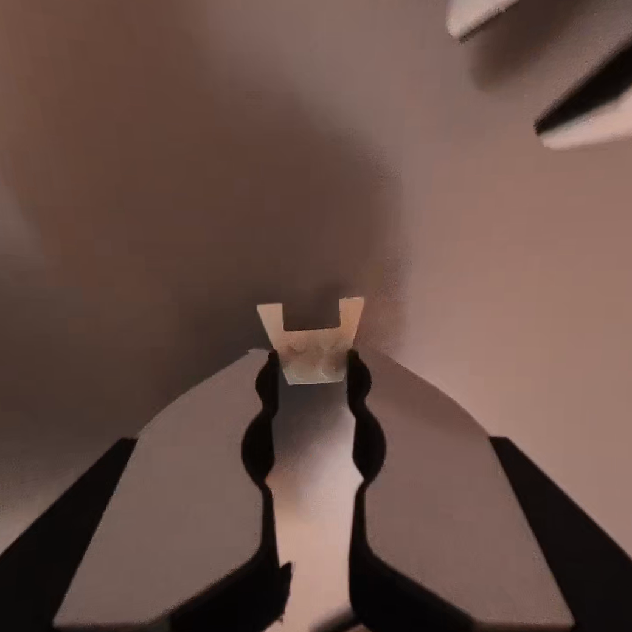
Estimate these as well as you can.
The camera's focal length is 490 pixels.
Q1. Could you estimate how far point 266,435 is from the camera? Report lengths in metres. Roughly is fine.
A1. 0.10 metres

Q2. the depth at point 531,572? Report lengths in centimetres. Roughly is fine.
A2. 6 centimetres

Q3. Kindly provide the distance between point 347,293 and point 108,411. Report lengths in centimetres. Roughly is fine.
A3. 9 centimetres

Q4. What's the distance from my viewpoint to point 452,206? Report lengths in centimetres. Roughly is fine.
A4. 16 centimetres

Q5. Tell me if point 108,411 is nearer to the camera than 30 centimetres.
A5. yep

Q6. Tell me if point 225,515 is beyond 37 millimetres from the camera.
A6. yep

